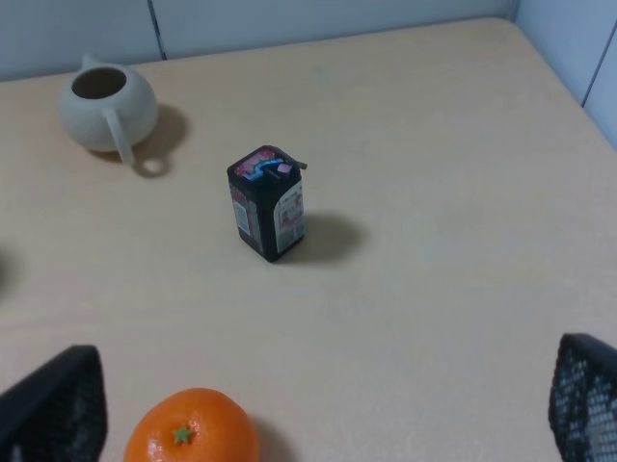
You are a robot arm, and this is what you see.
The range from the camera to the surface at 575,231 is 48 cm.
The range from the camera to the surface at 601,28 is 54 cm.
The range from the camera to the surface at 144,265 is 47 cm.
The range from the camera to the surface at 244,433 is 34 cm.
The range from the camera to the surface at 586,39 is 57 cm.
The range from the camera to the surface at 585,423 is 10 cm.
